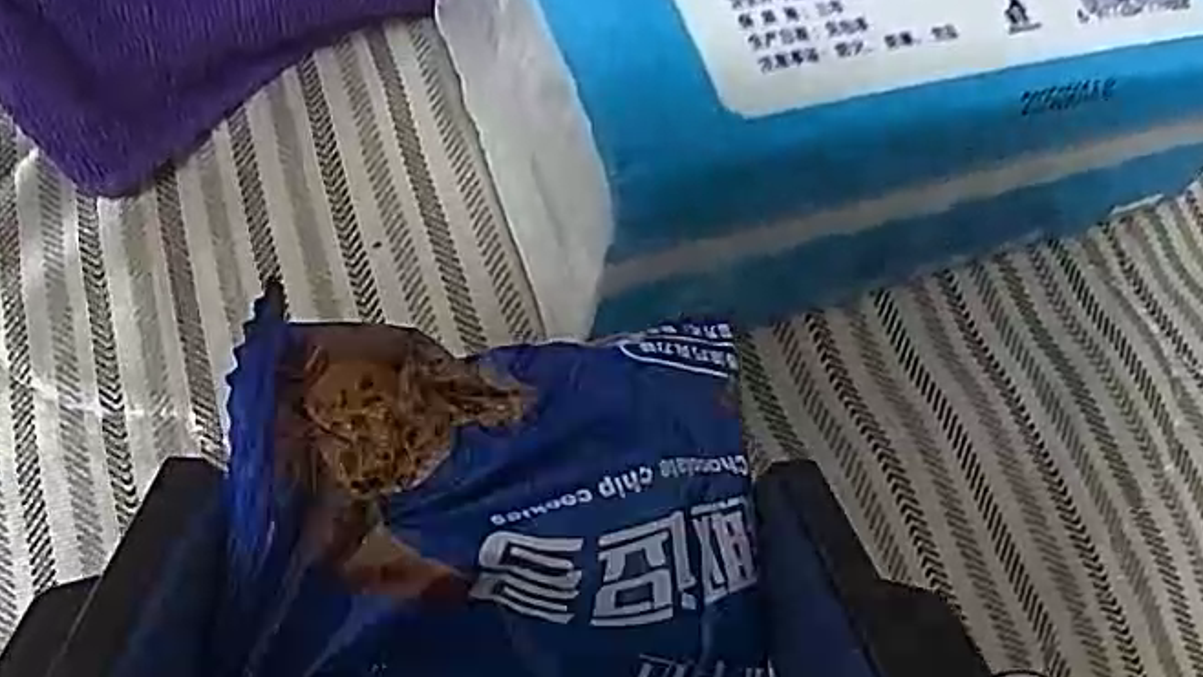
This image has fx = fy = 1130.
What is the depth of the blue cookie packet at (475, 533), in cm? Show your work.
True span ≈ 5.3 cm
Edge pixels: (225, 533), (755, 533)
Apparent span = 755 − 225 = 530 px
Depth = focal length × true span / apparent span = 1130 × 5.3 / 530 = 11.3 cm
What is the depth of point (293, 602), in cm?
10.2
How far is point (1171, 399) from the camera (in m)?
0.195
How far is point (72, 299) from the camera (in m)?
0.190
